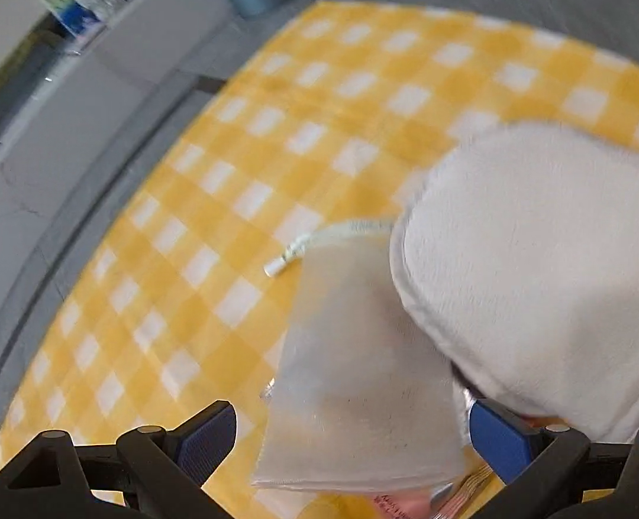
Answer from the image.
What's the distance from my viewpoint to the pink packet at pixel (403, 505)? No need to be exact. Tell me briefly.
Maybe 161mm.
What's the distance from my viewpoint to the surface at (293, 319)? No need to be exact. Tell me briefly.
Maybe 200mm.
What's the distance from my viewpoint to the white fluffy mitt at pixel (563, 274)? No need to be exact. Tell me briefly.
Maybe 140mm.
What's the distance from my viewpoint to the surface at (228, 423)? No need to be exact. Tell me briefly.
Maybe 133mm.
What's the distance from my viewpoint to the surface at (307, 12)? No need to be exact. Tell me briefly.
Maybe 416mm.
What's the distance from my viewpoint to the surface at (253, 130)? No need to be exact. Tell me briefly.
Maybe 348mm.
Give me the range from the camera to the surface at (221, 379). No need to be exact. Tell me briefly.
The surface at (221, 379) sits about 251mm away.
